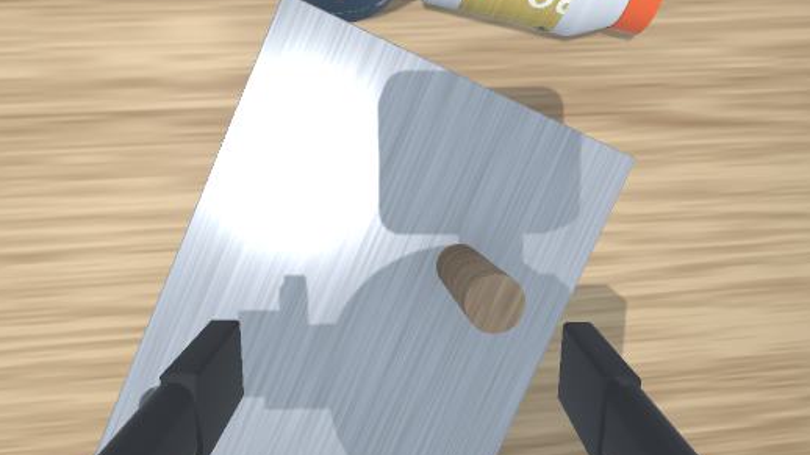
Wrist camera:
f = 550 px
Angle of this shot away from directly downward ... 9°
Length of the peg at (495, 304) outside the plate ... 0.053 metres
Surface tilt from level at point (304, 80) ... 0°
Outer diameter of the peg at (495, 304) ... 0.017 metres
